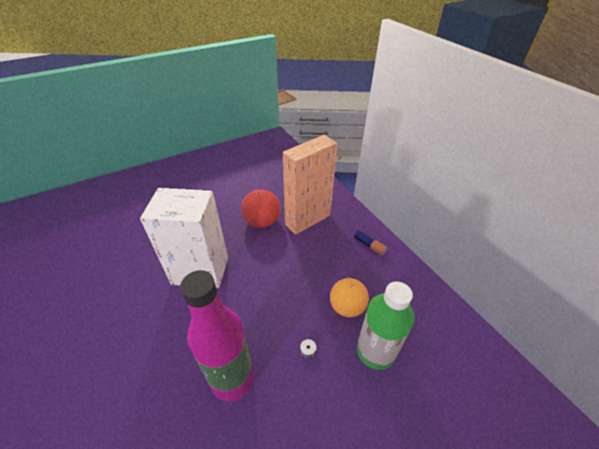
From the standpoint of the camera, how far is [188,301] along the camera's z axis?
29.7 cm

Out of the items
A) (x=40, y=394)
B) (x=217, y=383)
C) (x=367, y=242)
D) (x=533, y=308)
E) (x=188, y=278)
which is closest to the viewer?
(x=188, y=278)

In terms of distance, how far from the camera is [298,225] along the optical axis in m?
0.65

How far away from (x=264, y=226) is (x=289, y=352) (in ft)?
0.82

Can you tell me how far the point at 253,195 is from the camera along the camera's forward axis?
2.080ft

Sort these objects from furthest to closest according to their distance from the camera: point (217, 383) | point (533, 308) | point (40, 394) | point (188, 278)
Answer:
point (533, 308)
point (40, 394)
point (217, 383)
point (188, 278)

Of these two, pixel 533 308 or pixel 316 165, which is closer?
pixel 316 165

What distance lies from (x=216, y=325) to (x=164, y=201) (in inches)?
9.19

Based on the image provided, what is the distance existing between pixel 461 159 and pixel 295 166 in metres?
0.54

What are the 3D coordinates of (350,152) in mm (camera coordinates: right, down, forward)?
(335, -470, 2174)

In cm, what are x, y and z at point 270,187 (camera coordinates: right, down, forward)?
(-6.8, -8.5, 76.2)

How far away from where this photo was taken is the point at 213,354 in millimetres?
343

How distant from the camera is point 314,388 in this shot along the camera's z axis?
17.93 inches

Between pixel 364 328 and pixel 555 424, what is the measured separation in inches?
10.68

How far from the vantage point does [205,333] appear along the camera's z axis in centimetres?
33.0

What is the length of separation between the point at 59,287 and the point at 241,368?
38.9cm

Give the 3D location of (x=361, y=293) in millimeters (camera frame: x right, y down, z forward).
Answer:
(95, 105, 504)

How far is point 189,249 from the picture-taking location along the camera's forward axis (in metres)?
0.50

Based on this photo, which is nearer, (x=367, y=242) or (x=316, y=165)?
(x=316, y=165)

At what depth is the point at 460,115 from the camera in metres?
0.82

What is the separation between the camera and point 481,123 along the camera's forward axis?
774 mm

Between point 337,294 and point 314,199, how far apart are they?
19.8cm

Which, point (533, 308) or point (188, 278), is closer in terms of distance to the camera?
point (188, 278)
